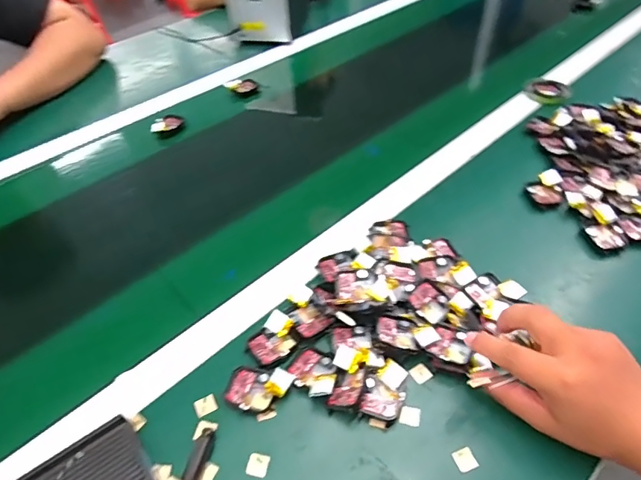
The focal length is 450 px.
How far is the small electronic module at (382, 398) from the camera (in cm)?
38.8
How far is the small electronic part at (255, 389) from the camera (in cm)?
39.5
